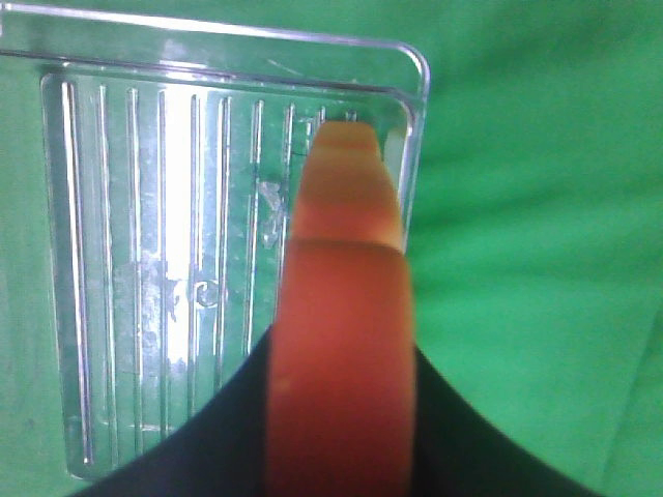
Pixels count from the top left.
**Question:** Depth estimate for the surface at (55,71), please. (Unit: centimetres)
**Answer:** Approx. 16.9cm.

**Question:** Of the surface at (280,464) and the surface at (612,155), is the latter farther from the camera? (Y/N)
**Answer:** Y.

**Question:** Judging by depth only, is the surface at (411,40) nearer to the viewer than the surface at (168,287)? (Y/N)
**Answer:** Y.

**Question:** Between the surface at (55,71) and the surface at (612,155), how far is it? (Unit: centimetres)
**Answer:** Approx. 18.7cm.

